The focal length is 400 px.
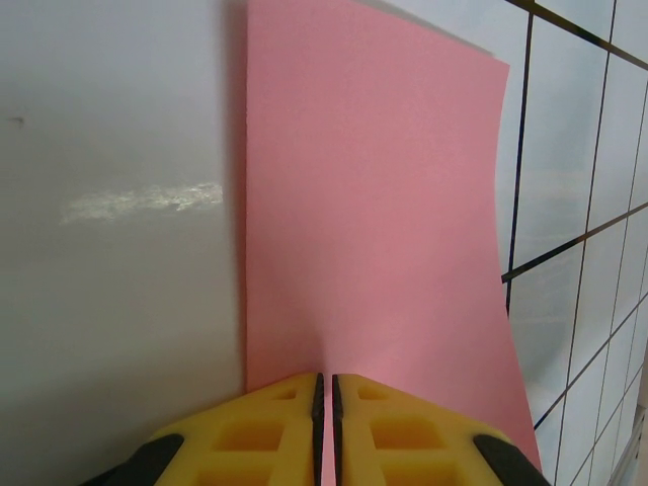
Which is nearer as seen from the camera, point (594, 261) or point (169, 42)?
point (169, 42)

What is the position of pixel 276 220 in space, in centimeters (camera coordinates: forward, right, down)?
(8.2, -0.9, -0.5)

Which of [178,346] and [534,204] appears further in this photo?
[534,204]

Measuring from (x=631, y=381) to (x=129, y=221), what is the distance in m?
0.523

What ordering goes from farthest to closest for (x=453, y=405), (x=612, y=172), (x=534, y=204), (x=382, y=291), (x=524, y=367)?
(x=612, y=172) → (x=524, y=367) → (x=534, y=204) → (x=453, y=405) → (x=382, y=291)

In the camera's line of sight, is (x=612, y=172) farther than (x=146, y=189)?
Yes

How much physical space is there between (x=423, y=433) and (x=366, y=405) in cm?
1.1

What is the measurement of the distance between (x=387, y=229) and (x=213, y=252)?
0.165 feet

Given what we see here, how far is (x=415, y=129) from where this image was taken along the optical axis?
10.8 centimetres

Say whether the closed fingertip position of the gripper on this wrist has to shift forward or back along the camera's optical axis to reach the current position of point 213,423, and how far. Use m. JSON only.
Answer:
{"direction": "back", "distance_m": 0.025}

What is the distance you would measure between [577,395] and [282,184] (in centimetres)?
29.0

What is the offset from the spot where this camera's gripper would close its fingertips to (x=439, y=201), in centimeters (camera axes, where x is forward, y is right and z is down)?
(2.8, 3.4, -4.7)

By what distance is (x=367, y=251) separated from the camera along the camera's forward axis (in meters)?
0.102

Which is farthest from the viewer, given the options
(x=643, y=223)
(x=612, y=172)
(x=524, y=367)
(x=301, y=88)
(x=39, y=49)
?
(x=643, y=223)

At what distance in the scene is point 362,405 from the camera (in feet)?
0.242

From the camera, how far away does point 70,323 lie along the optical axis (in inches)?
2.34

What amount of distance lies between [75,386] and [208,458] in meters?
0.023

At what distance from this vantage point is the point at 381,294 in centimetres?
10.9

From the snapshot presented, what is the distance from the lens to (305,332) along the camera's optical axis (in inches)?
3.61

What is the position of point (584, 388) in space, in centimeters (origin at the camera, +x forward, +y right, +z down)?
(28.3, 18.7, 10.2)

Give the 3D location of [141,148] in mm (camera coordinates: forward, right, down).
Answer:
(62, -28, -15)

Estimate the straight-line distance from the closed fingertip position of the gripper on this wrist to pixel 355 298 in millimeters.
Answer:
23

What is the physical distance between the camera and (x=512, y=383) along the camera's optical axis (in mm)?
186

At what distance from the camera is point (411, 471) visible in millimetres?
58

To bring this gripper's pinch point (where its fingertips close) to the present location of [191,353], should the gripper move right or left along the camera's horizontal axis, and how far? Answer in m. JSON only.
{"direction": "left", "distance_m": 0.025}

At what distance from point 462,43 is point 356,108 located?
5.0 centimetres

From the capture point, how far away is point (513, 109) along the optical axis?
144 millimetres
